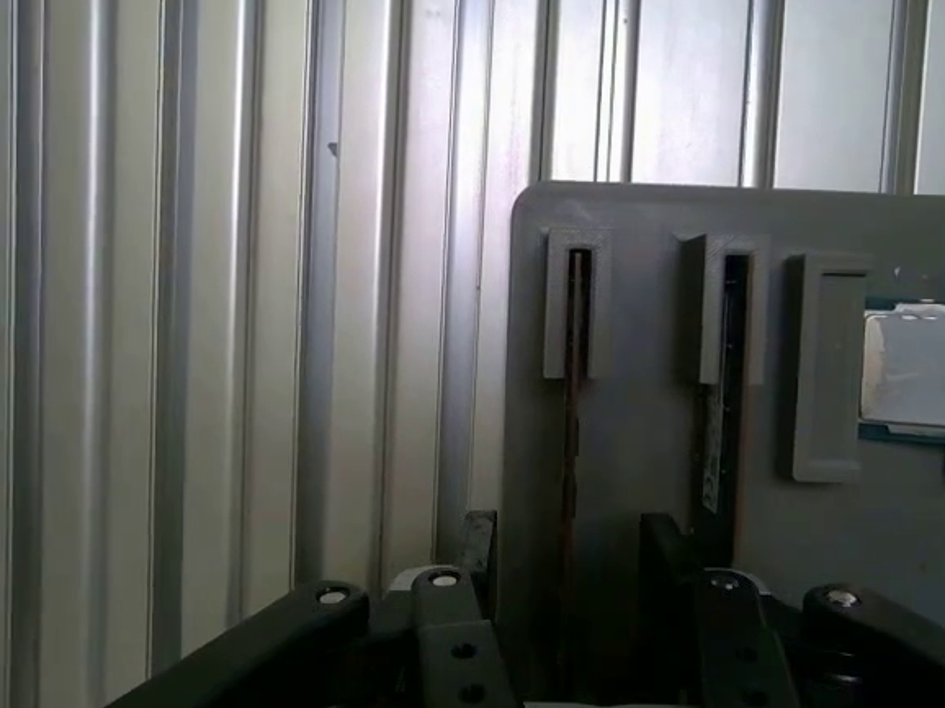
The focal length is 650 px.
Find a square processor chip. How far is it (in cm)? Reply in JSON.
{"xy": [936, 354], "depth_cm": 16.1}
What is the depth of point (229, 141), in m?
0.174
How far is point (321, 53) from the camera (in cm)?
17.5
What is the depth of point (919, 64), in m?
0.175
